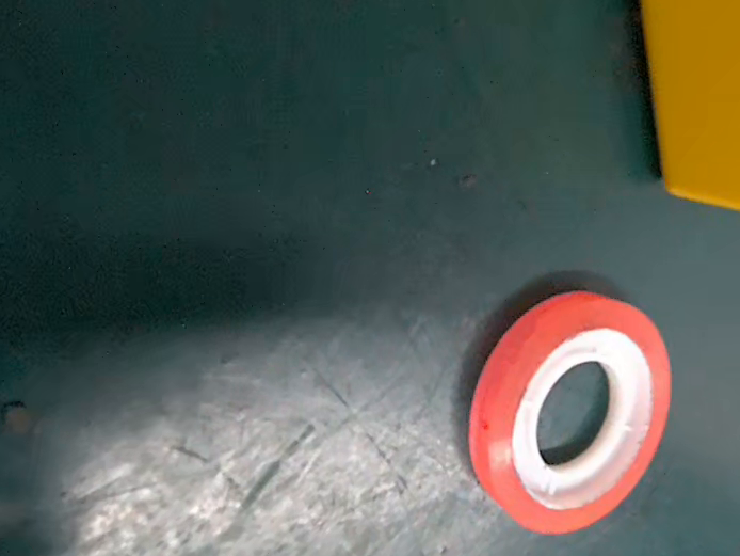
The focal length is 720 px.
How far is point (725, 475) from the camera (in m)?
0.197
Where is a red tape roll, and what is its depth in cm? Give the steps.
Pixel: (579, 328)
Edges: (515, 519), (623, 303)
Apparent size = √((623 - 515)² + (519 - 303)²) = 241 px
Real size ≈ 4.9 cm
Distance from the camera = focal length × real size / apparent size = 720 × 4.9 / 241 = 14.6 cm
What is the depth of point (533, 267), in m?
0.146
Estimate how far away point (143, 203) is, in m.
0.107
